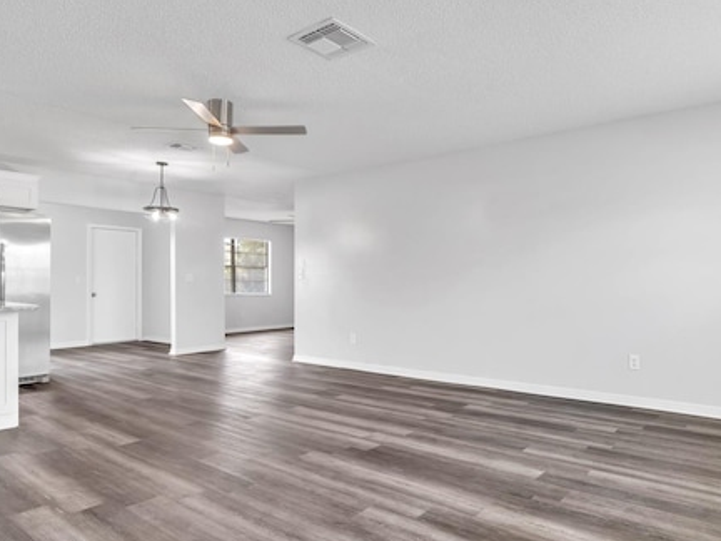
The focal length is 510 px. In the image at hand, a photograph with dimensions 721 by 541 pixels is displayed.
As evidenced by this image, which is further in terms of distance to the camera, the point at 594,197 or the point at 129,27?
the point at 594,197

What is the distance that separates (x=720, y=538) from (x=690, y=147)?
3.22 metres

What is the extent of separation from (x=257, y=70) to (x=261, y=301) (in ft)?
27.9

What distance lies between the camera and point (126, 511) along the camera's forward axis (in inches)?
102

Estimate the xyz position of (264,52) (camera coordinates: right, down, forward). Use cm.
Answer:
(-60, -139, 334)

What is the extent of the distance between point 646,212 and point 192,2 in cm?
384

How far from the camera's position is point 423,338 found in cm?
592

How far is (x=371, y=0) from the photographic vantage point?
2695 millimetres

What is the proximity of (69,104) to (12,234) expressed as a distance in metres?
2.89

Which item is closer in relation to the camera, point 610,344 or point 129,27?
point 129,27

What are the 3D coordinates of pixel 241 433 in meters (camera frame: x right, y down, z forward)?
(-0.89, 1.23, 3.89)

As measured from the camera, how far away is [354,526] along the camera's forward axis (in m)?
2.34

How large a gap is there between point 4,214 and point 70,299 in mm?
3299

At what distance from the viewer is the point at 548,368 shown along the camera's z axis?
486 cm

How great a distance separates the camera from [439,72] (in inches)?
141

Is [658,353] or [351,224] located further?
[351,224]

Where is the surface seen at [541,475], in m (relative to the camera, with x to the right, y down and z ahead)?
(1.07, 1.21, 2.87)

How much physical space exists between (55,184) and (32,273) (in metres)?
1.70

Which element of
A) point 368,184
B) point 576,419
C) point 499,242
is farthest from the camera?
point 368,184

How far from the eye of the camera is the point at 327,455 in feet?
11.0

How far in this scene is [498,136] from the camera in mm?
5013

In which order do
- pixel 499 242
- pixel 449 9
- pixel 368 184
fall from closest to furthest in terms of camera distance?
pixel 449 9, pixel 499 242, pixel 368 184

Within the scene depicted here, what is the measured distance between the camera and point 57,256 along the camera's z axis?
9185 millimetres
